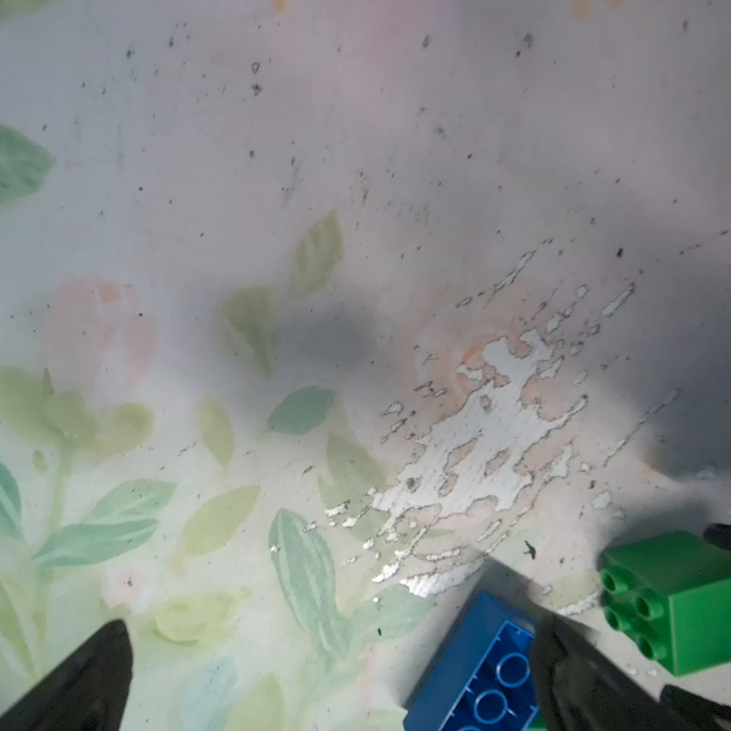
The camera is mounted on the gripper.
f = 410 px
1. Would moving right or moving left take the gripper away from the green block at column 683, row 600?
Left.
2. In the wrist camera image, does the green block at column 683, row 600 need to be moved right or left to be at the blue brick at column 476, row 694?
Left.
3. Along the gripper's pointing axis, does a displacement of 0.01 m leave the fingertips short of the plane level with the blue brick at column 476, row 694?
Yes.
